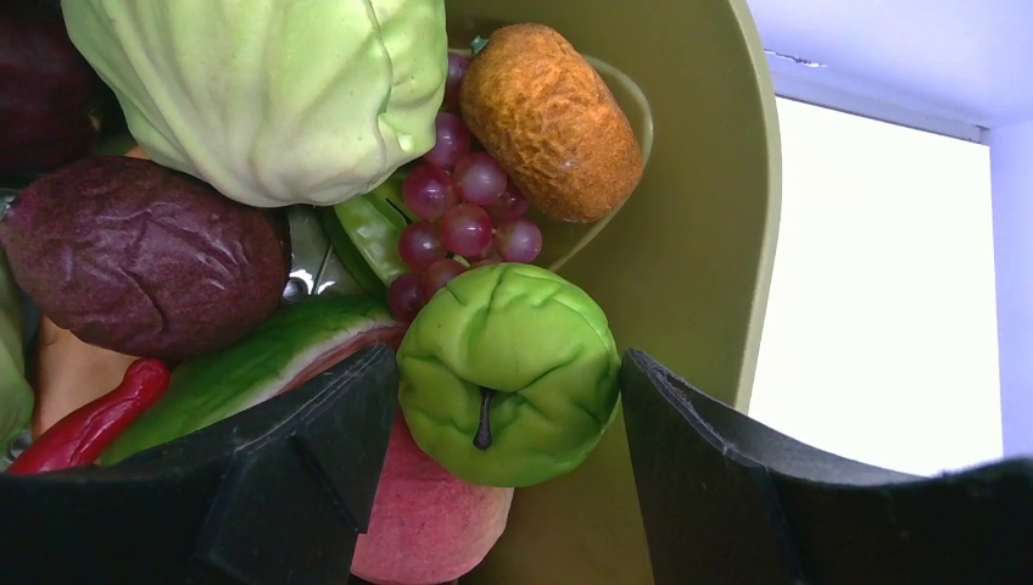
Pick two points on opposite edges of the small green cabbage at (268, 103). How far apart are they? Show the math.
Physical size ≈ 8.0 cm
Opposite edges: (119, 103), (440, 103)
Size in the image = 440 - 119 = 321 px
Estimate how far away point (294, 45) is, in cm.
11.1
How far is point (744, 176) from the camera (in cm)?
16.0
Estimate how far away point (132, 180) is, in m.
0.132
